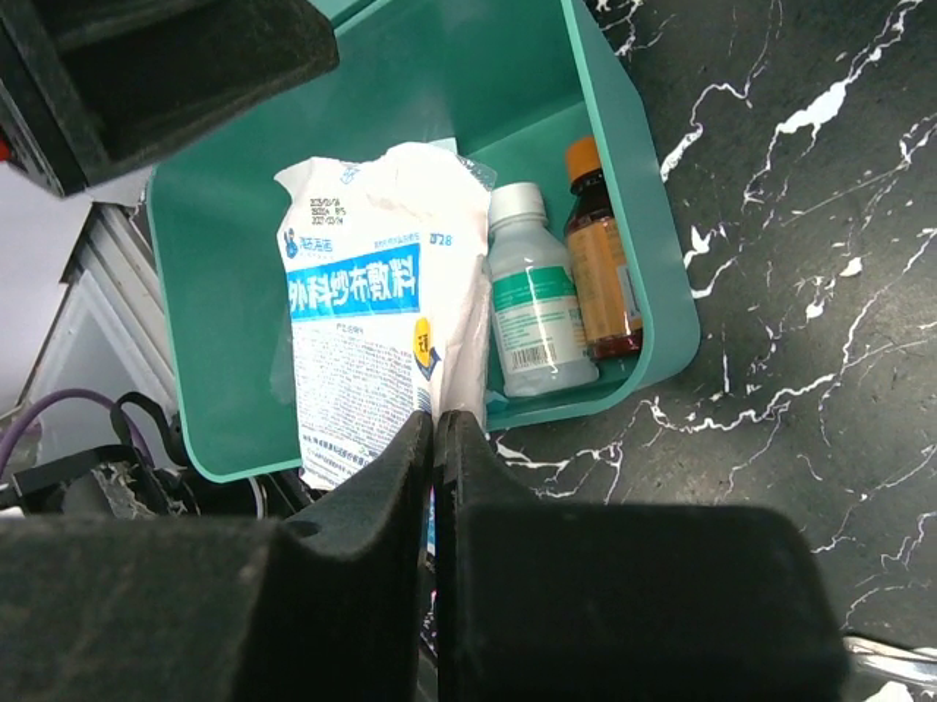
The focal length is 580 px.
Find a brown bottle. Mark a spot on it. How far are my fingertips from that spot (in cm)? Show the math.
Where the fingertips would meet: pixel (438, 421), depth ≈ 14.9 cm
Brown bottle: pixel (612, 325), depth ≈ 24.1 cm
Ahead = object depth - fingertip depth = 24.1 - 14.9 = 9.2 cm
Right of the fingertips ≈ 6.8 cm
Down from the fingertips ≈ -3.0 cm
Total distance = sqrt(ahead^2 + right^2 + down^2) = sqrt(9.2^2 + 6.8^2 + (-3.0)^2) = 11.8 cm
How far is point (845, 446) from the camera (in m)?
0.24
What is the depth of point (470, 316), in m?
0.14
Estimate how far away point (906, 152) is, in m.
0.23
